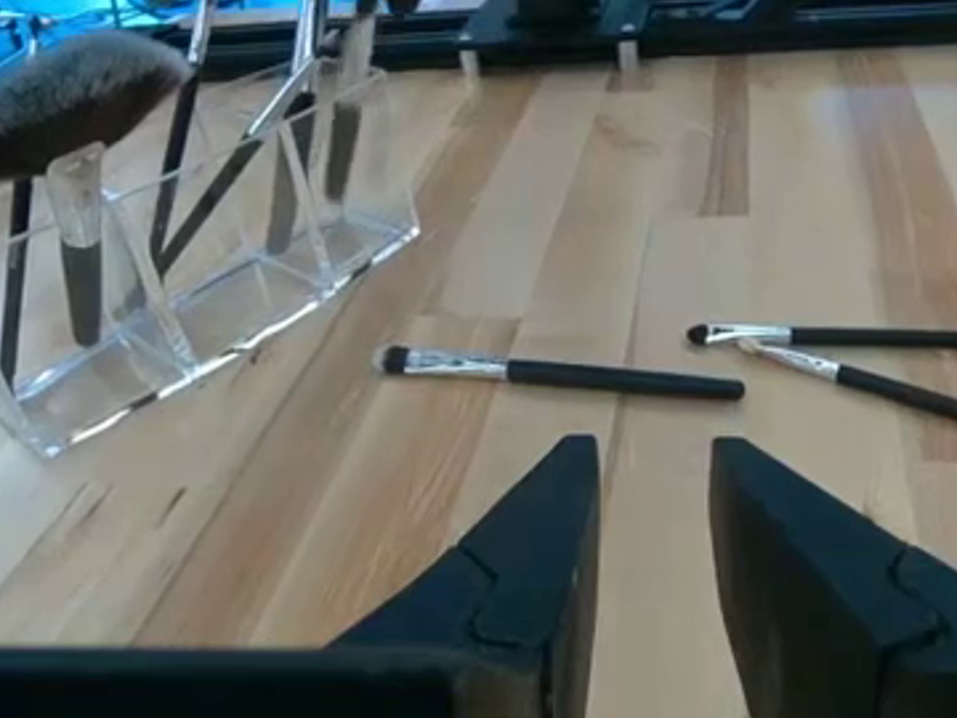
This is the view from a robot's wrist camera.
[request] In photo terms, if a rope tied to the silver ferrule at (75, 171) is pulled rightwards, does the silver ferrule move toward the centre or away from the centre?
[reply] Toward the centre.
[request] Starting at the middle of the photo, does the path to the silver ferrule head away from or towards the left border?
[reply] Towards.
